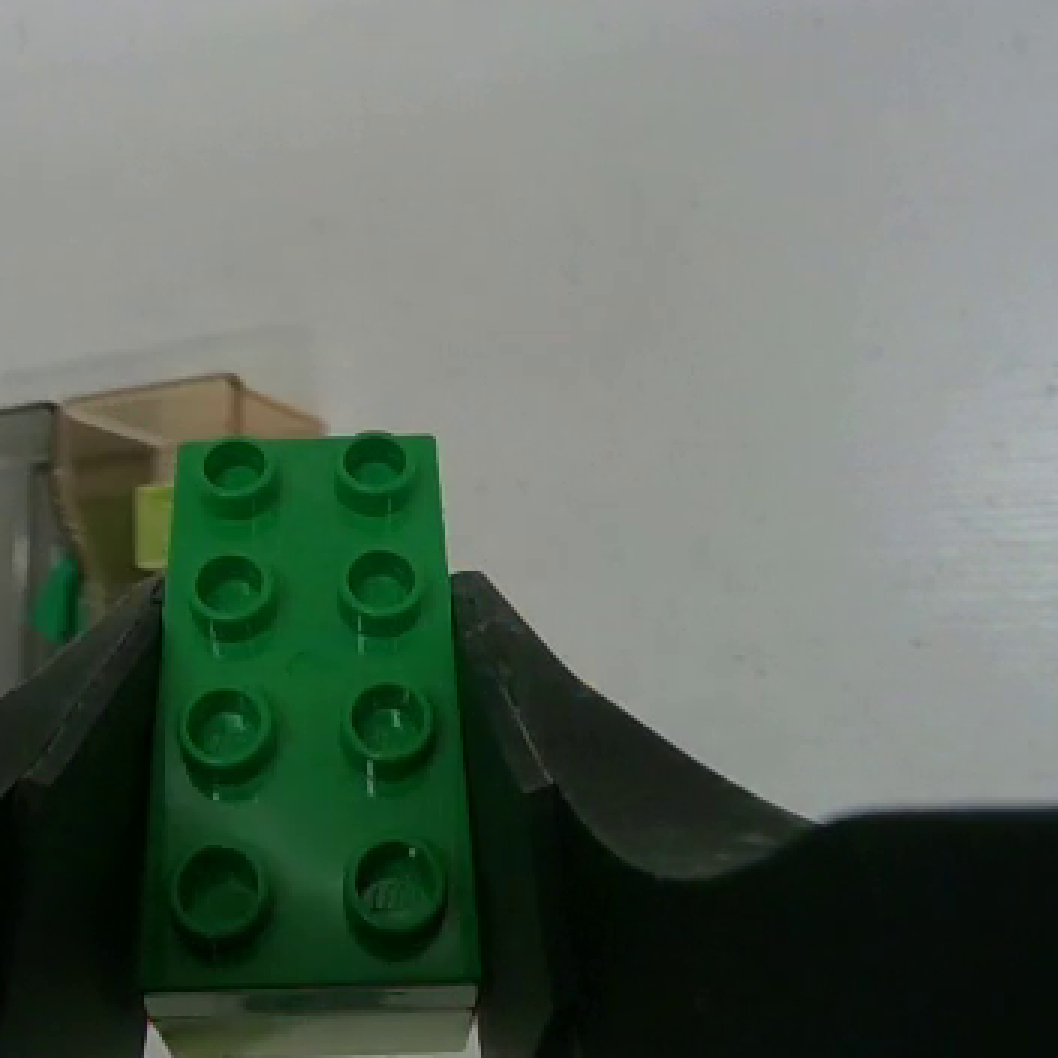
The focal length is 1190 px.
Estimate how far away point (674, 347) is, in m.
0.40
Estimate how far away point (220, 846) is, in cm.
10.7
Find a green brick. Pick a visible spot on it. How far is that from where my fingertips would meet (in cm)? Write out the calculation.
Where the fingertips would meet: at (318, 601), depth ≈ 14.9 cm
Green brick: at (311, 867), depth ≈ 10.9 cm
Forward = object depth - fingertip depth = 10.9 - 14.9 = -4.0 cm
Right of the fingertips ≈ 0.1 cm
Down from the fingertips ≈ 1.9 cm
Total distance = √(forward² + right² + down²) = √((-4.0)² + 0.1² + 1.9²) = 4.4 cm
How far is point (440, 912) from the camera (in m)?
0.10
